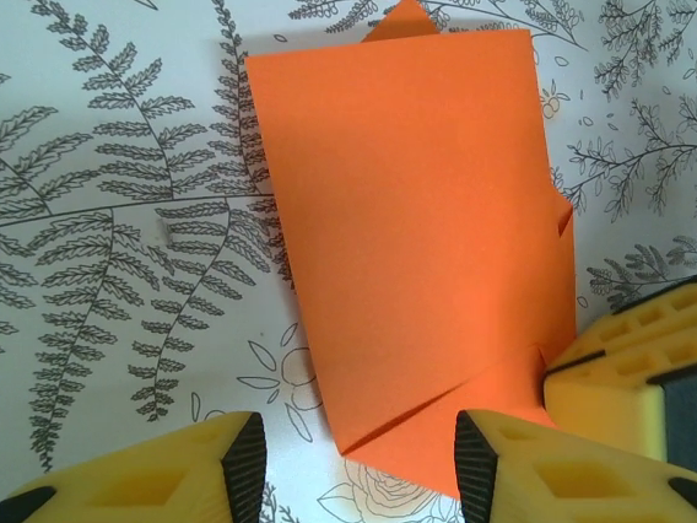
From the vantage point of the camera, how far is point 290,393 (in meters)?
0.125

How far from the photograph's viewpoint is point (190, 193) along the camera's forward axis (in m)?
0.112

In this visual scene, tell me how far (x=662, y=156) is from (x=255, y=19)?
0.553 ft

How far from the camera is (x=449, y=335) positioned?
14.0 centimetres

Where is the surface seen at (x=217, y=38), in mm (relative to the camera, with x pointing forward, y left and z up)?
(113, 31, 53)

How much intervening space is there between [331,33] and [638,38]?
132mm

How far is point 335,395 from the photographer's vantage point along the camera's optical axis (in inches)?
5.08

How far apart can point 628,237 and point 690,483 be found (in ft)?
0.465

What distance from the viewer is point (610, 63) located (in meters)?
0.175

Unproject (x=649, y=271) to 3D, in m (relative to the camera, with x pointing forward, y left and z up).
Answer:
(0.190, -0.122, -0.004)

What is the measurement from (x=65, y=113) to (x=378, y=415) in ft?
0.349

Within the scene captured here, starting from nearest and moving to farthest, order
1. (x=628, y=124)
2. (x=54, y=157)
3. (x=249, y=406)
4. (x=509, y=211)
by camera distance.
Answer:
(x=54, y=157) < (x=249, y=406) < (x=509, y=211) < (x=628, y=124)

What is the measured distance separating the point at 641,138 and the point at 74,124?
193 millimetres

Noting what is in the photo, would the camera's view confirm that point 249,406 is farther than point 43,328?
Yes

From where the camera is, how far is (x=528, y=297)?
0.503ft

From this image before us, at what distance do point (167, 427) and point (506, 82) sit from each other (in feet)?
0.433

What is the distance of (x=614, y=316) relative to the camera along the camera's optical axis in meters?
0.168

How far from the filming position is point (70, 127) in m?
0.100

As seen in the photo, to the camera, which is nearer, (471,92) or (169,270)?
(169,270)

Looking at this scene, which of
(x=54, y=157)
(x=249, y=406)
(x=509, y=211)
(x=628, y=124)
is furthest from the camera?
(x=628, y=124)

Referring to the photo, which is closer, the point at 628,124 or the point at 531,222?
the point at 531,222

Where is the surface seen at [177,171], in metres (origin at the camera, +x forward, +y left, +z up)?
(0.110, 0.040, 0.021)

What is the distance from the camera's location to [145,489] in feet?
0.240
